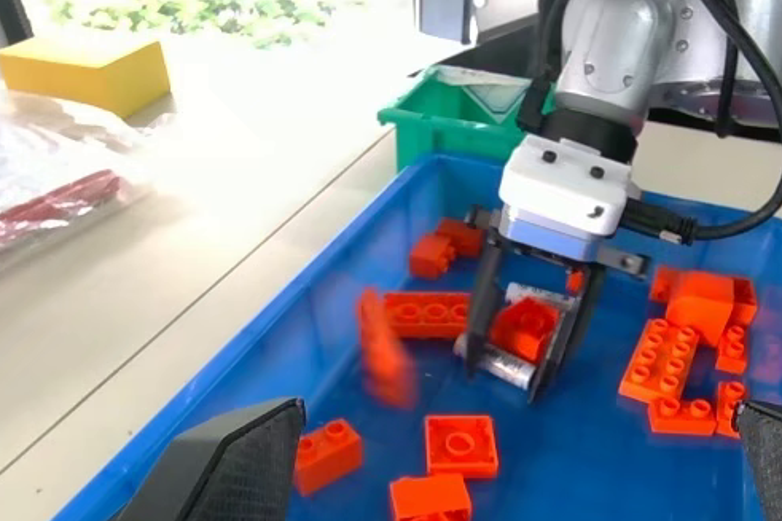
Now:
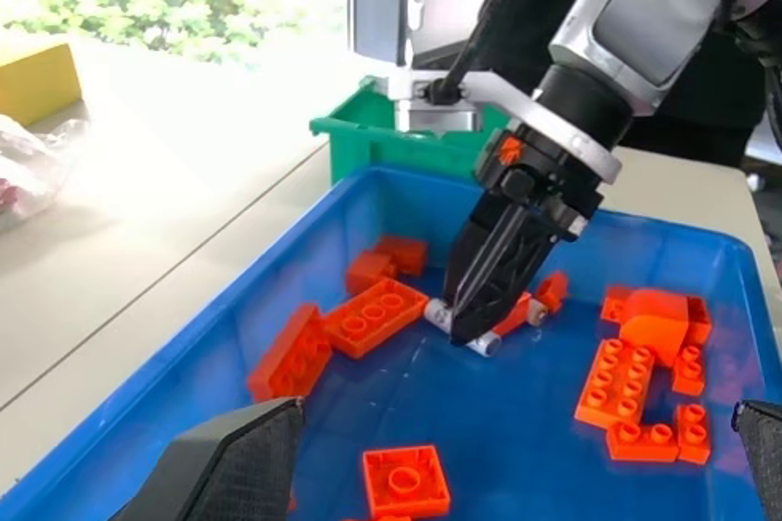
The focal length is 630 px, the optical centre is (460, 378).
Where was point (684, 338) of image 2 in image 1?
[728, 319]
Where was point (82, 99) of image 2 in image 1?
[170, 92]
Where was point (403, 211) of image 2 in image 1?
[464, 196]
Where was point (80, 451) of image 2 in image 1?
[190, 407]
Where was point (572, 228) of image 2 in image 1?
moved
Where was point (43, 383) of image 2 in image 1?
[148, 351]
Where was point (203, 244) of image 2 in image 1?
[280, 227]
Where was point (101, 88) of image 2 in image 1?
[186, 80]
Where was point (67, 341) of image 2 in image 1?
[166, 315]
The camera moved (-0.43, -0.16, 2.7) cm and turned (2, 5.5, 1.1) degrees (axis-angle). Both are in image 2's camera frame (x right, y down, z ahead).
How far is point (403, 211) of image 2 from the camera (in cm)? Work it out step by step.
In image 1: (464, 196)
Lens distortion: small
With the camera's turn undone = (464, 196) rotated by (-2, -5.5, -1.1) degrees = (400, 219)
Parallax in y = 219 - 211 = 8 px, too small to triangulate
Depth by eye: about 38.0 cm
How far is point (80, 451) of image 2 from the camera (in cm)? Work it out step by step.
In image 1: (190, 407)
Lens distortion: small
With the camera's turn undone = (190, 407) rotated by (-2, -5.5, -1.1) degrees = (115, 437)
Parallax in x = 115 - 80 = 35 px
Pixels from centre = 115 - 460 = -345 px
Depth = (focal length * move right - pixels from centre * move ahead) / parallax = (630 * (-0.43) - (-345) * 2.7) / 35 = (-270.9 - (-931.5)) / 35 = 660.6 / 35 = 18.9 cm
